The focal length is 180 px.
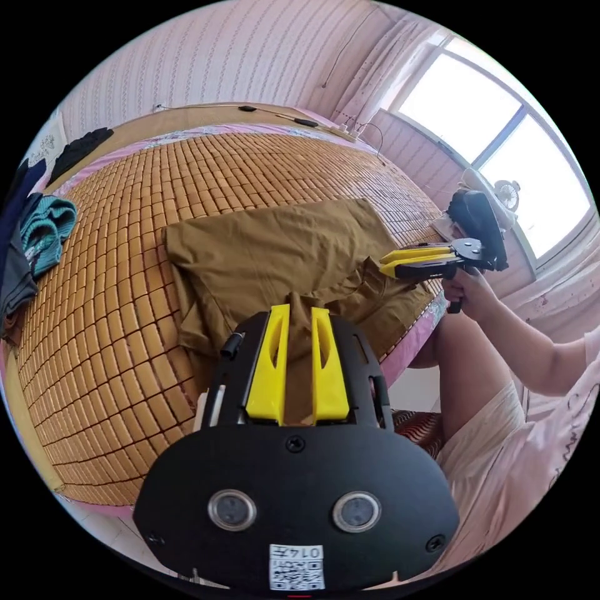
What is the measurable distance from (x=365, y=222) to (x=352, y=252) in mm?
107

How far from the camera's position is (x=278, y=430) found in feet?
0.16

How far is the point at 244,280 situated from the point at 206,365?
0.11m

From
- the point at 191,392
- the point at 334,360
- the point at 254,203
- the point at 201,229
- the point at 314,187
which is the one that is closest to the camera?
the point at 334,360

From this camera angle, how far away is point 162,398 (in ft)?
0.45

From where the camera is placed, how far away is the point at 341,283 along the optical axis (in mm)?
267

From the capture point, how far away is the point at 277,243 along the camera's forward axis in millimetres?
253

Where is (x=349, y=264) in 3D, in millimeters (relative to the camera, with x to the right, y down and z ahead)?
(77, -69, 287)

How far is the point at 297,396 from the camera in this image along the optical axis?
18.8cm

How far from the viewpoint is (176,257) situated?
185mm

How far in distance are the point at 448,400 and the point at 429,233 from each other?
1.783 feet

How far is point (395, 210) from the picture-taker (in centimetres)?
47.3

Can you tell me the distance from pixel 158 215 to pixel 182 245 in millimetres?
115

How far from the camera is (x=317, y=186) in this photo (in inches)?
14.95

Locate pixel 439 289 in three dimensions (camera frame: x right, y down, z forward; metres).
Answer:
(0.353, -0.043, 0.380)

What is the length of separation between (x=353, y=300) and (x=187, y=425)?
0.893 ft

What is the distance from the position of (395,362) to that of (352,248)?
0.21m

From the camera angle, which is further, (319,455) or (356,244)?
(356,244)

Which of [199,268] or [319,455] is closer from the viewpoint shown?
[319,455]

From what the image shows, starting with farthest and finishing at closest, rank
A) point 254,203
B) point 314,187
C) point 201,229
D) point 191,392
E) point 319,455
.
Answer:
point 314,187
point 254,203
point 201,229
point 191,392
point 319,455

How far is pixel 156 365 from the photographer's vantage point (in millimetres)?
148

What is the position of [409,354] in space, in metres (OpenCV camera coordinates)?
(0.198, 0.093, 0.290)

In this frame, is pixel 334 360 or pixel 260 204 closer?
pixel 334 360
